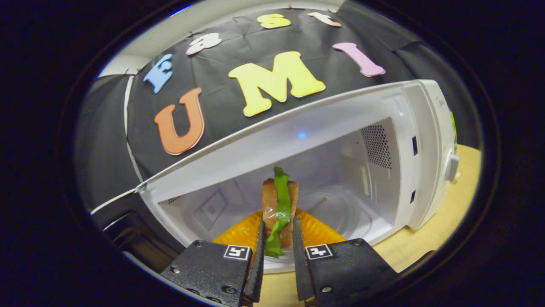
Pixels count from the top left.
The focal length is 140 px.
**Question:** What's the z-distance of the spot at (204,142) from the camera?
[1] 310 mm
[2] 480 mm
**Answer:** 2

**Question:** depth check: the spot at (315,233) vs the spot at (282,96), which is farther
[1] the spot at (282,96)
[2] the spot at (315,233)
**Answer:** 1

**Question:** the depth at the spot at (363,149)?
[1] 252 mm
[2] 165 mm
**Answer:** 2

**Question:** Is the spot at (165,106) nearer to the point the photo was taken from than the spot at (349,111)?
[1] No
[2] Yes
**Answer:** 1

**Question:** Estimate depth: the spot at (270,56).
[1] 144 mm
[2] 257 mm
[3] 80 mm
[4] 460 mm
**Answer:** 4

**Question:** If you stretched a string from the spot at (282,96) straight to the spot at (165,106), how long would it be?
[1] 2611 mm
[2] 901 mm
[3] 529 mm
[4] 1533 mm
**Answer:** 3

